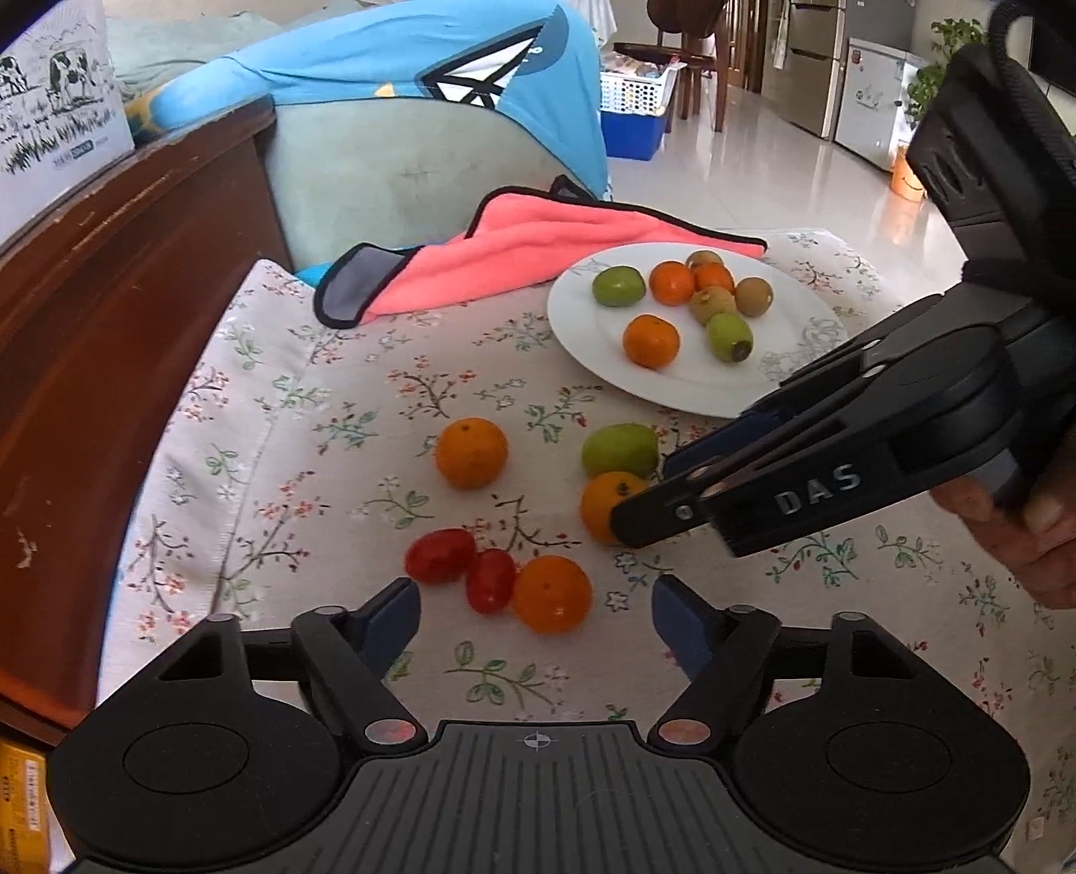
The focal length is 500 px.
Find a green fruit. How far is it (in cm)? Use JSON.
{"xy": [614, 447], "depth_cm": 22.0}
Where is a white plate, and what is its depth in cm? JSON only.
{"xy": [801, 329], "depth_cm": 30.3}
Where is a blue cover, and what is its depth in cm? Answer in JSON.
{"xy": [521, 59], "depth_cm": 31.4}
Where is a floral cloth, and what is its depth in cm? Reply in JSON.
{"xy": [293, 481], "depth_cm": 24.3}
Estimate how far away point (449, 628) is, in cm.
19.1
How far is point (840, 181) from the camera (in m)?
1.654
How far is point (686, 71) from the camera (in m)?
2.030
